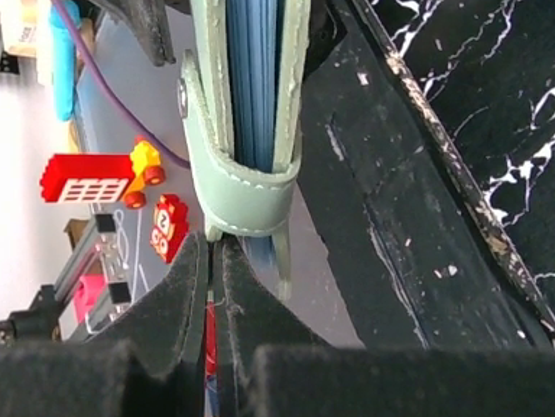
How much distance lies between the surface at column 438, row 296 and the surface at column 486, row 210, point to point, in m? around 0.065 meters
If you stretched a string from the surface at column 367, row 93 straight to the surface at column 535, row 71, how long would it be, in m? around 0.123 meters
For this image, is the surface at column 367, row 93 less than 0.6 meters away from the camera? yes
How far is the surface at column 125, row 307 from me, looking through this camera, in m? around 0.763 meters
